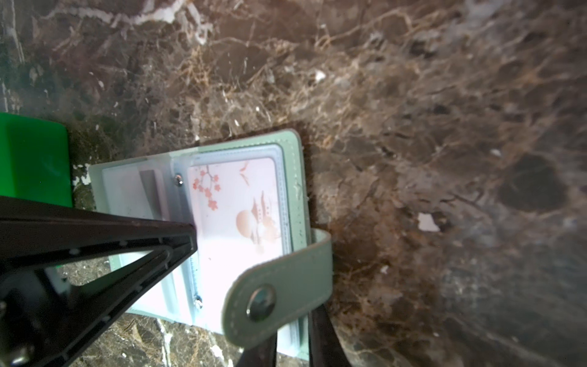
- the strap in-plane TCP correction: 0.6 centimetres right / 2.6 centimetres up
